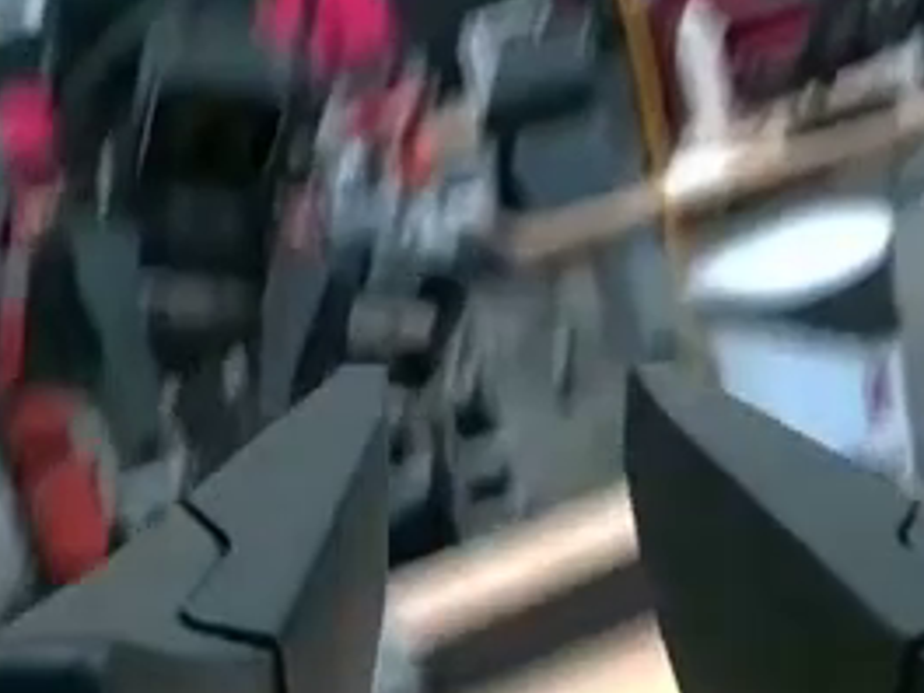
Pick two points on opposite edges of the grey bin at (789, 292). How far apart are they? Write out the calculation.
Actual span: about 37.4 cm
Opposite edges: (713, 357), (898, 342)
Apparent span = sqrt((898 - 713)^2 + (357 - 342)^2) = 186 px
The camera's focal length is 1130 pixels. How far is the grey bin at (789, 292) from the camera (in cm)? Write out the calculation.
Distance from the camera = focal length * actual span / apparent span = 1130 * 37.4 / 186 = 227.2 cm
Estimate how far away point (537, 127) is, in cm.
243.4
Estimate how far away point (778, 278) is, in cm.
226.5
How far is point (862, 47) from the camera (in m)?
3.127
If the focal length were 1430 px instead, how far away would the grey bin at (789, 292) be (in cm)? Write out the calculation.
Distance from the camera = focal length * actual span / apparent span = 1430 * 37.4 / 186 = 287.5 cm
